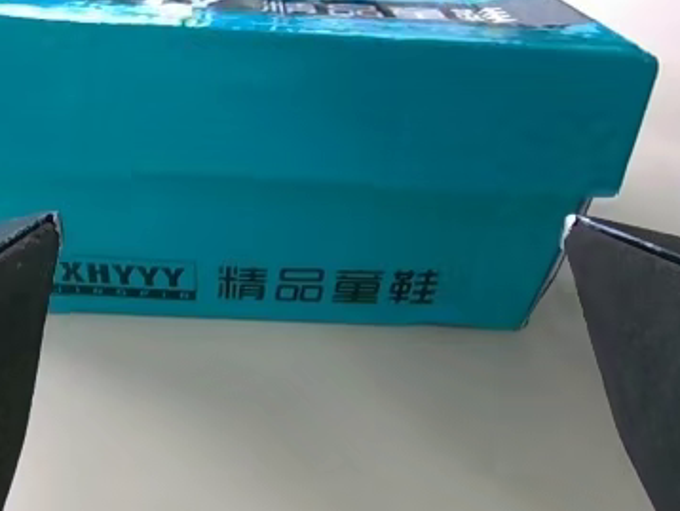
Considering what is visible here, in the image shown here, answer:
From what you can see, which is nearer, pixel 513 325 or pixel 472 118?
pixel 472 118

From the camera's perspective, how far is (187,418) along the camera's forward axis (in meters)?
0.200

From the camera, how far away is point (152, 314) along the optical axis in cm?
21.9

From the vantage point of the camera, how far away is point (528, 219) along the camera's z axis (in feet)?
0.669

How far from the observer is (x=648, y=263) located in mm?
89

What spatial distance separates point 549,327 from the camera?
0.239 m

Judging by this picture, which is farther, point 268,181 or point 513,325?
point 513,325

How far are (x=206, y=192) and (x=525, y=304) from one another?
100 millimetres

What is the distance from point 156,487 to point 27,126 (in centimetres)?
9.4

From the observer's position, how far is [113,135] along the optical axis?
0.574 ft

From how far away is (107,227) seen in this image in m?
0.194

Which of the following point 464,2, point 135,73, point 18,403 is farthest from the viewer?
point 464,2

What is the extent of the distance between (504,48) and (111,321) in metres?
0.132

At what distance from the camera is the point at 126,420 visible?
19.6 cm

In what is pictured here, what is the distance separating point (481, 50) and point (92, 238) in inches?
4.32

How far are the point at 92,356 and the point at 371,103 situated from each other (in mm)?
105

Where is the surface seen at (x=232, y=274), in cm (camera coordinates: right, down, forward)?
(-3.0, 0.5, 20.9)

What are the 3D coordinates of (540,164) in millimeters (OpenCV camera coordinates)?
(49, -23, 192)

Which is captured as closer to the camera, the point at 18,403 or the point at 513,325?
the point at 18,403

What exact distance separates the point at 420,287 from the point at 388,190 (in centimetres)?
3.8

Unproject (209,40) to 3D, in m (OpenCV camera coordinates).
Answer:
(-0.029, -0.048, 0.165)

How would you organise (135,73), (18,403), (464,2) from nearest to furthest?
1. (18,403)
2. (135,73)
3. (464,2)

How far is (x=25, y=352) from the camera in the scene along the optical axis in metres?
0.085
